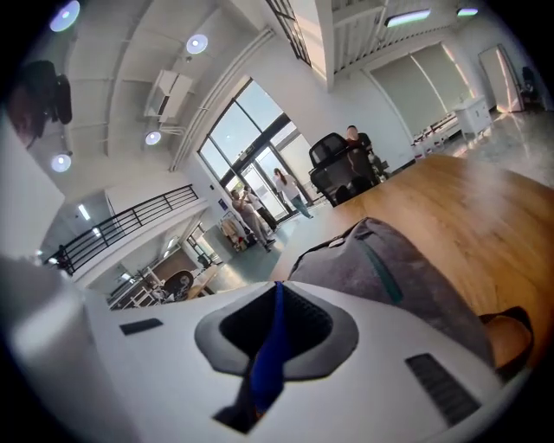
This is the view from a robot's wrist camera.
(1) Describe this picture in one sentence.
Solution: A tilted fisheye view shows a bright, high-ceilinged room with people near tall glass doors, a dark office chair, and a grey bag on a wooden table in front of the camera.
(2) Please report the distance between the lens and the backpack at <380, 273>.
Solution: 12 cm
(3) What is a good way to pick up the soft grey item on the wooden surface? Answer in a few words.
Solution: Grip the fabric firmly and lift slowly.
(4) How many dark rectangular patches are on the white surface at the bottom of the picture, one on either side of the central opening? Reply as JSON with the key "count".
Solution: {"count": 2}
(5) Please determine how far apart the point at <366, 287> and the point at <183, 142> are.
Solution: 614 cm
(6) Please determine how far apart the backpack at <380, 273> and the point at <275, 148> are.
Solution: 433 cm
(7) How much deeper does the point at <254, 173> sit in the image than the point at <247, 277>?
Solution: 170 cm
